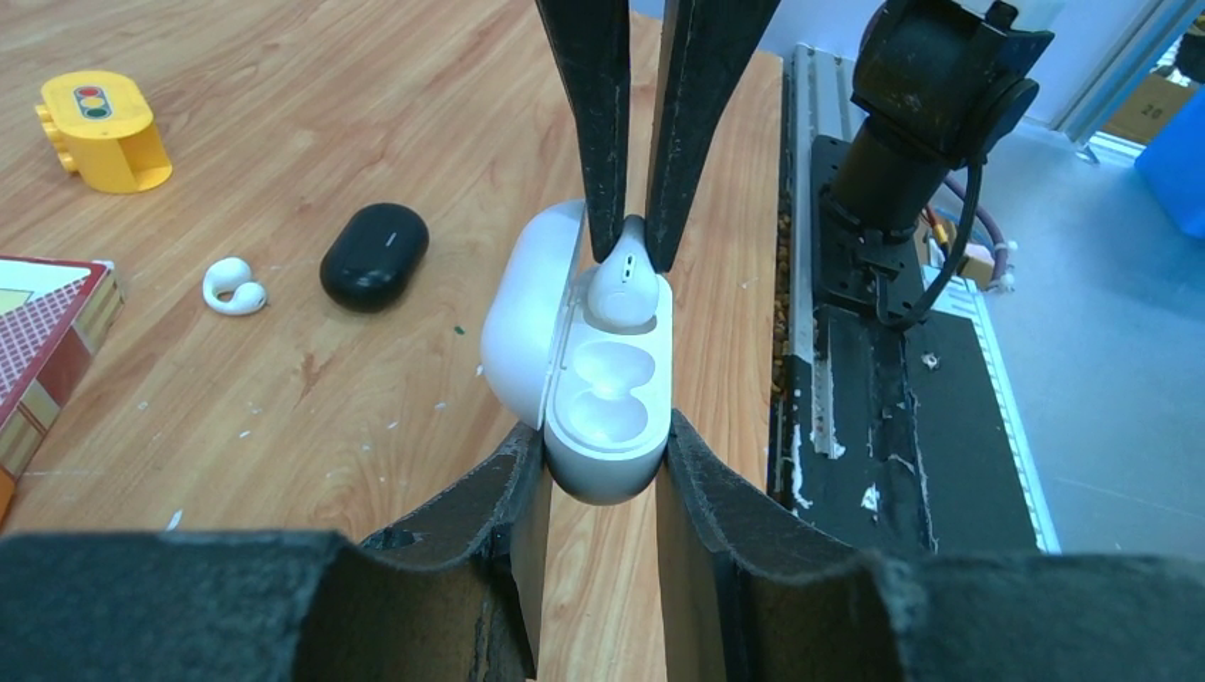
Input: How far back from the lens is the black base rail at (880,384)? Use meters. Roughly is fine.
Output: Estimated at 0.33 m.
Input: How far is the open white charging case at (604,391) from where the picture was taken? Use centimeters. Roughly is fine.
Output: I'd estimate 12 cm.
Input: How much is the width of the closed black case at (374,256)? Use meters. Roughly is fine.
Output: 0.04 m wide.
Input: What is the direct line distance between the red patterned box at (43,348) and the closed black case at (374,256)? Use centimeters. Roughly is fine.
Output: My estimate is 12 cm.
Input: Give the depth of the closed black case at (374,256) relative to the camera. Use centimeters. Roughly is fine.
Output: It's roughly 28 cm from the lens.
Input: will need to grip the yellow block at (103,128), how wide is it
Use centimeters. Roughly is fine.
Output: Looks like 5 cm.
